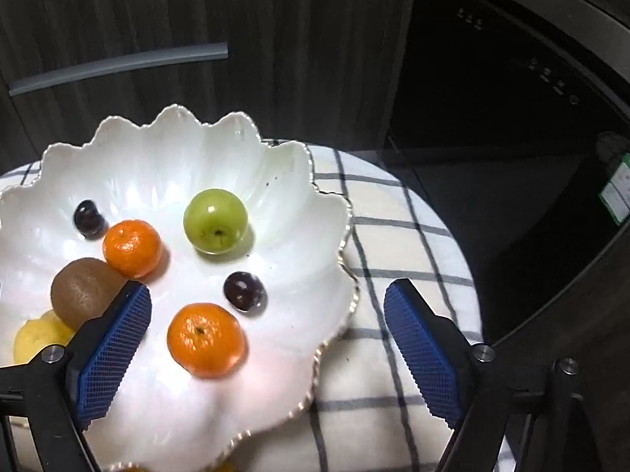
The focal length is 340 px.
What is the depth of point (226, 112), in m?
0.82
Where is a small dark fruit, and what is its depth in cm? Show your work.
Position in the image: (244, 291)
Edges: (229, 275), (259, 306)
Span in the image = √((259 − 229)² + (306 − 275)²) = 43 px
Actual span ≈ 2.9 cm
Distance = focal length × actual span ÷ span in the image = 340 × 2.9 ÷ 43 = 22.9 cm
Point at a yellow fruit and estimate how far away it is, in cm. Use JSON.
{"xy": [46, 331], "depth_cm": 16.0}
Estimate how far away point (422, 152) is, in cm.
69.4
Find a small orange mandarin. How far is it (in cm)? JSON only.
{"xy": [205, 338], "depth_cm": 18.2}
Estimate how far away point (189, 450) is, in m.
0.13
